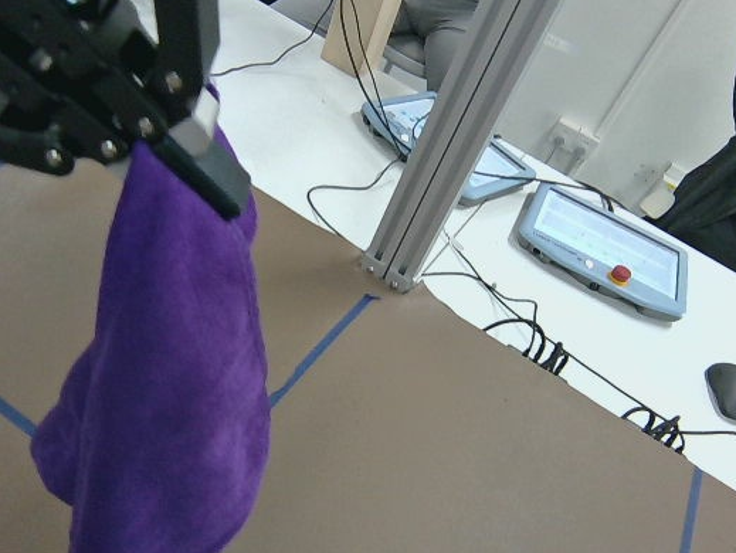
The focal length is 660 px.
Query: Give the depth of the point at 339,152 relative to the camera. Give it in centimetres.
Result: 114.0
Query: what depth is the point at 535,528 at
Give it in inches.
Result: 23.1
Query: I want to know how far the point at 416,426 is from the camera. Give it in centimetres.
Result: 62.7
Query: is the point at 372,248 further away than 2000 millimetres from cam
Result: no
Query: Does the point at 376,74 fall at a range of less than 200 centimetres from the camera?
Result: yes
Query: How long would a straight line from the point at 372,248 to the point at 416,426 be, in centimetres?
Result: 21.3
